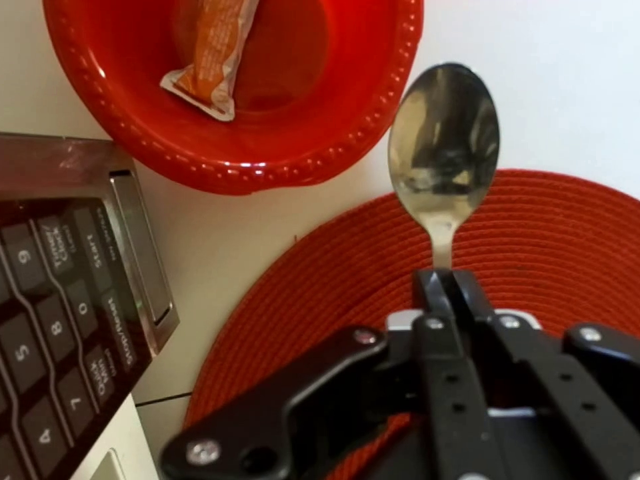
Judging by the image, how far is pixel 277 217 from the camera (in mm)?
264

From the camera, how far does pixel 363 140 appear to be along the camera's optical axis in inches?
8.33

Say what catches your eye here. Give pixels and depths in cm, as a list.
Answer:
- bowl (343, 86): 23.5 cm
- mat (597, 267): 27.4 cm
- spoon (444, 139): 16.3 cm

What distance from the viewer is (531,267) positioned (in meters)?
0.273

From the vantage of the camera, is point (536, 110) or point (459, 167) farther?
point (536, 110)

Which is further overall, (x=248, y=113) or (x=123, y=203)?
(x=248, y=113)

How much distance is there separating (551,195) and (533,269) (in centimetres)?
4.3

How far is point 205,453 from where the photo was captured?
3.37 inches

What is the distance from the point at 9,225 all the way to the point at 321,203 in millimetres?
156

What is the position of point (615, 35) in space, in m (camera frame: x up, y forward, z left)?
(0.111, 0.253, -0.160)

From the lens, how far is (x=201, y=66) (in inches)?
9.18

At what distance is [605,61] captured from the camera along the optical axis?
25.5cm

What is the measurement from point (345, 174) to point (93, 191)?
12.5cm

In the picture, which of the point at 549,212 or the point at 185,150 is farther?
the point at 549,212

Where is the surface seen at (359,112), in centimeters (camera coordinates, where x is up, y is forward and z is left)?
(5.6, 21.2, -1.7)

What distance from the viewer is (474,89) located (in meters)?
0.157

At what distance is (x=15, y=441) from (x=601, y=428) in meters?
0.120

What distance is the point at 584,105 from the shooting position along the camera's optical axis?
259 millimetres
